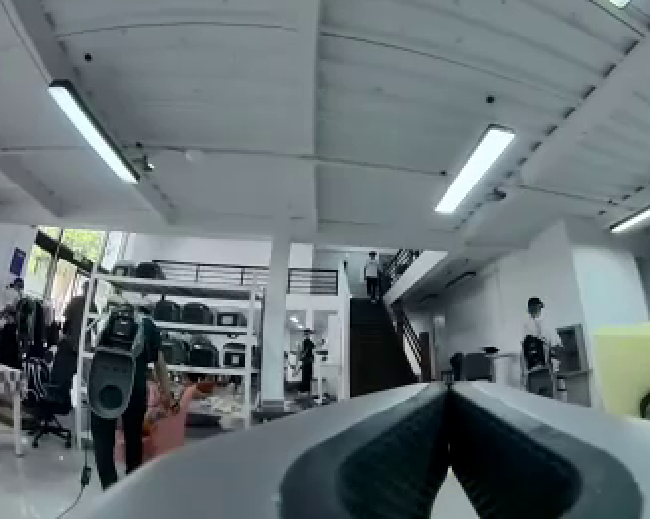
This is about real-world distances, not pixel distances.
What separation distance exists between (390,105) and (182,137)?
1.804m

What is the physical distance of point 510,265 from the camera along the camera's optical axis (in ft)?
13.466

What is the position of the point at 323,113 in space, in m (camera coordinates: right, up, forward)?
(-0.065, 1.083, 2.155)

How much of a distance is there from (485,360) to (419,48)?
13.972ft

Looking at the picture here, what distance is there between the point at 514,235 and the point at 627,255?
6.035 ft

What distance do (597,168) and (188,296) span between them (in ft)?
15.285

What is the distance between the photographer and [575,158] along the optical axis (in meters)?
2.040

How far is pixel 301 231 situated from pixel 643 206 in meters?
4.495

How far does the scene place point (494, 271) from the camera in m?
4.515

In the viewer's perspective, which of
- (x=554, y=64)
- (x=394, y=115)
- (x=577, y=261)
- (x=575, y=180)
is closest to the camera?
(x=554, y=64)

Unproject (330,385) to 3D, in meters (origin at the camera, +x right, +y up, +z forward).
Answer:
(0.018, -2.475, 5.845)

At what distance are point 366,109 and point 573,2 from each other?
5.049 ft

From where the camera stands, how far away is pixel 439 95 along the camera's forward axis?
179.0 centimetres

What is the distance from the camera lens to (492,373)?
12.772 ft

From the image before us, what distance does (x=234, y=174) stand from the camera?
306.8cm

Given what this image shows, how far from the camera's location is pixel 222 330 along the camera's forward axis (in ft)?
10.278

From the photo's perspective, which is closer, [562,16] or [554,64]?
[562,16]

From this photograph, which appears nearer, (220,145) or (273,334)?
(220,145)

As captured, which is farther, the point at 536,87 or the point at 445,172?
the point at 445,172

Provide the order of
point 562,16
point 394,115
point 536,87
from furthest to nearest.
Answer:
1. point 394,115
2. point 536,87
3. point 562,16

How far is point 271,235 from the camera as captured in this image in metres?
3.887

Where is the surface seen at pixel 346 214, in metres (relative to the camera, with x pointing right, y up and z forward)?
(0.251, 0.557, 3.705)

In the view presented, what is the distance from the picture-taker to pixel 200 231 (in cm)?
393.8
